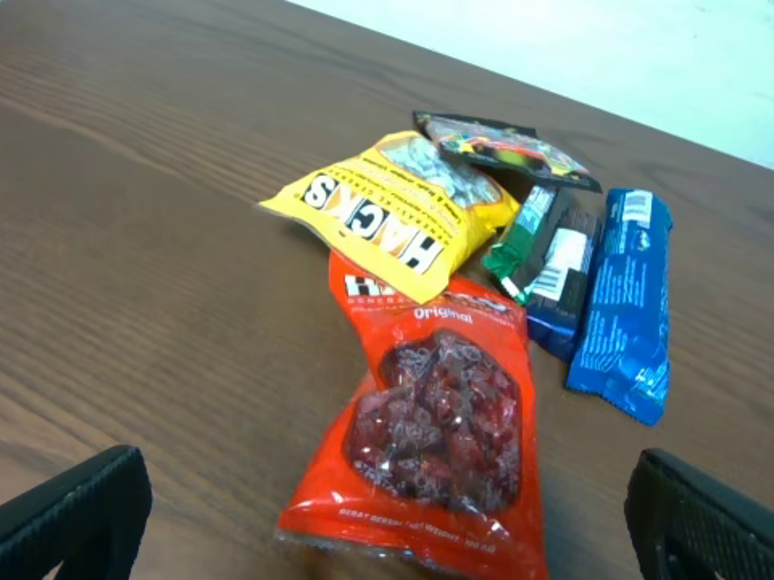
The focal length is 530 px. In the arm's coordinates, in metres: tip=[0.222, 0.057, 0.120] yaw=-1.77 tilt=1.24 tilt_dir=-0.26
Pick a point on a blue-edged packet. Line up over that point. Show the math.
Blue-edged packet: pixel (623, 364)
Spot straight below the gripper: below the picture
Error right in the picture ≈ 0.148 m
Error up in the picture ≈ 0.123 m
Picture right, in the arm's axes = (cos(yaw), sin(yaw)) = (cos(-1.77), sin(-1.77)) = (-0.198, -0.980)
Picture up, in the arm's axes = (-sin(yaw), cos(yaw)) = (0.980, -0.198)
Move = error right × picture right + error up × picture up = 0.148 × (-0.198, -0.980) + 0.123 × (0.980, -0.198) = (0.091, -0.169) m
Target = tip + move = (0.222, 0.057) + (0.091, -0.169) = (0.313, -0.112) m
Length of the move = √(0.091² + (-0.169)²) = 0.192 m
Already lined up (within 0.02 m)? 0.192 ≥ 0.02, so no
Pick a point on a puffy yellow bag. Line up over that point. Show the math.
Puffy yellow bag: pixel (403, 208)
Spot straight below the gripper: below the picture
Error right in the picture ≈ 0.025 m
Error up in the picture ≈ 0.193 m
Picture right, in the arm's axes = (cos(yaw), sin(yaw)) = (cos(-1.77), sin(-1.77)) = (-0.198, -0.980)
Picture up, in the arm's axes = (-sin(yaw), cos(yaw)) = (0.980, -0.198)
Move = error right × picture right + error up × picture up = 0.025 × (-0.198, -0.980) + 0.193 × (0.980, -0.198) = (0.184, -0.063) m
Target = tip + move = (0.222, 0.057) + (0.184, -0.063) = (0.406, -0.006) m
Length of the move = √(0.184² + (-0.063)²) = 0.194 m
Already lined up (within 0.02 m)? 0.194 ≥ 0.02, so no
